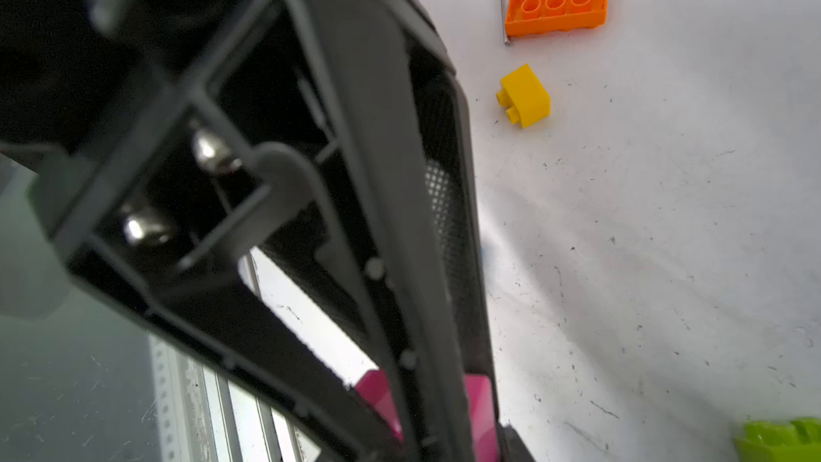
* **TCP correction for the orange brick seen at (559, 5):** 9.5 cm to the right; 12.1 cm up
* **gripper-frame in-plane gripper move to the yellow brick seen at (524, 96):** 6.3 cm to the right; 6.9 cm up
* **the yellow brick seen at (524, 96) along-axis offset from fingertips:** 17.9 cm
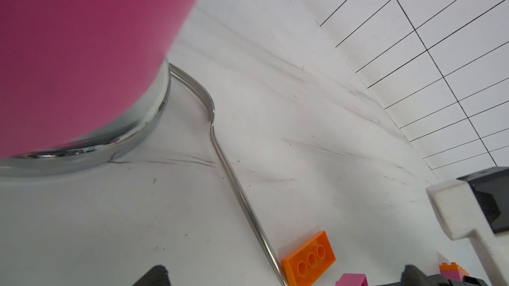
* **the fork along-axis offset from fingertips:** 11.3 cm
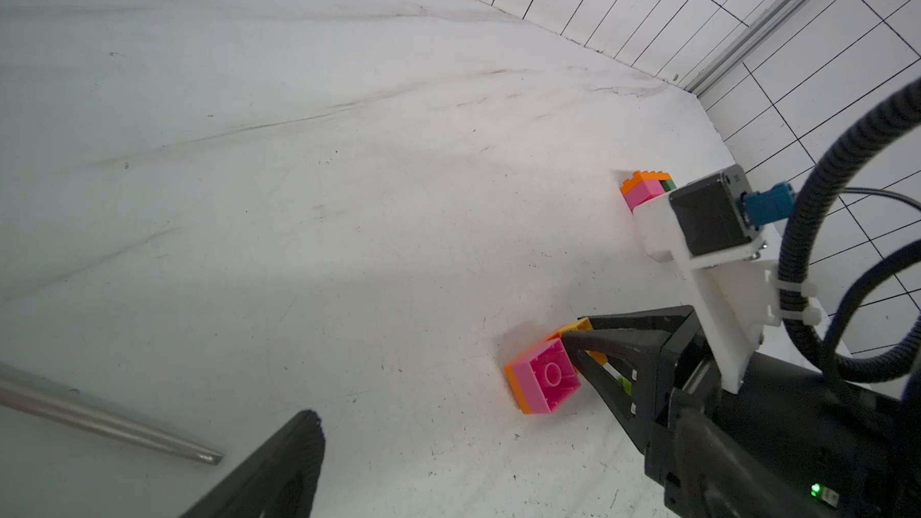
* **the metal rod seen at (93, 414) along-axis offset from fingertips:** 2.9 cm
